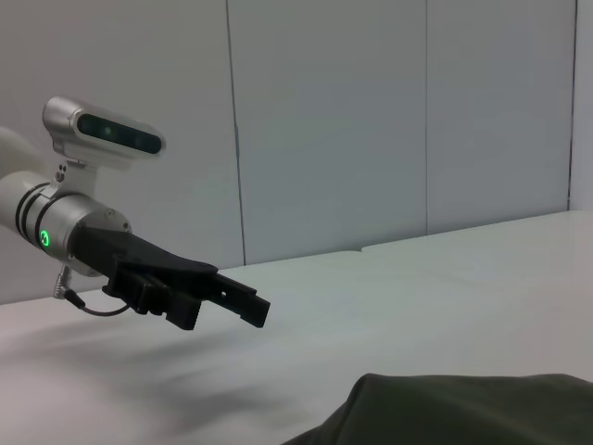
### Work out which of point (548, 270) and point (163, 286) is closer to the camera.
point (163, 286)

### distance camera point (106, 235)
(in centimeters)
49

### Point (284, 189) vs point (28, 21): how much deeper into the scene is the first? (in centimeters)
21

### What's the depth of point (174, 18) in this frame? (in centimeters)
82

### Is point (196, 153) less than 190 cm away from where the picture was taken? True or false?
true

